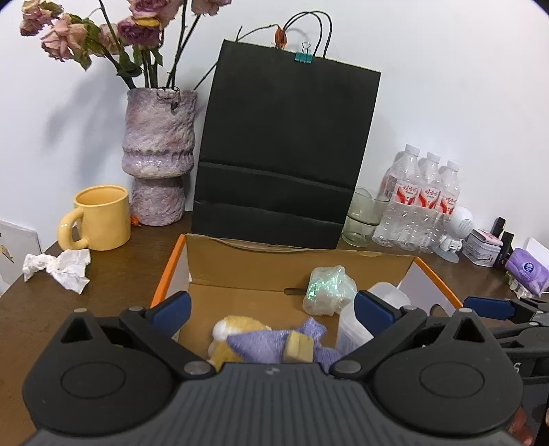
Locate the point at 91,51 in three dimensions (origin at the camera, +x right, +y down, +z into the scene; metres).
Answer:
(-0.266, -0.261, 0.233)

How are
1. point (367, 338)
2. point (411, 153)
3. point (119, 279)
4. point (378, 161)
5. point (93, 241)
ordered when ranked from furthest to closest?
point (378, 161), point (411, 153), point (93, 241), point (119, 279), point (367, 338)

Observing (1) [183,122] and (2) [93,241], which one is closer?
(2) [93,241]

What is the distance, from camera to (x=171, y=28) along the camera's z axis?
1.176ft

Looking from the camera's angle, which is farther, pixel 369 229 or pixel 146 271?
pixel 369 229

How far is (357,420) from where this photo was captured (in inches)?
1.56

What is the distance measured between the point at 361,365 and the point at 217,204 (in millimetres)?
371

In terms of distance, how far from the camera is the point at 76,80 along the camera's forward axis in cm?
38.3

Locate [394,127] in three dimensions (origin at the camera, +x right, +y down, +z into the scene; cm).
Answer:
(25.5, -21.6, 46.6)

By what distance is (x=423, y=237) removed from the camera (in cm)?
52.7

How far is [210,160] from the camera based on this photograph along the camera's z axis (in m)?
0.377

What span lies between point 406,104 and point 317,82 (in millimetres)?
242

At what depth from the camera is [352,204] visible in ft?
1.618

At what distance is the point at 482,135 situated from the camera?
45.7cm

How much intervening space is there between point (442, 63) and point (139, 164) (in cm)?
65.1

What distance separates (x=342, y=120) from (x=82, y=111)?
21.94 inches

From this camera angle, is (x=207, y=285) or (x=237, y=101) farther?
(x=237, y=101)

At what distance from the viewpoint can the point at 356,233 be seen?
19.81 inches

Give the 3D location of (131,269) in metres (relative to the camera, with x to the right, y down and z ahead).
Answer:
(-0.197, 0.055, 0.314)

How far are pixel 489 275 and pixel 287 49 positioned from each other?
2.365 ft

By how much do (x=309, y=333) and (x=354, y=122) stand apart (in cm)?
30.6

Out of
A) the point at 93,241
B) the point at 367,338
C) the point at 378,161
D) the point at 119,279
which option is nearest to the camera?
the point at 367,338

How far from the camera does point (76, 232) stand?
316 mm
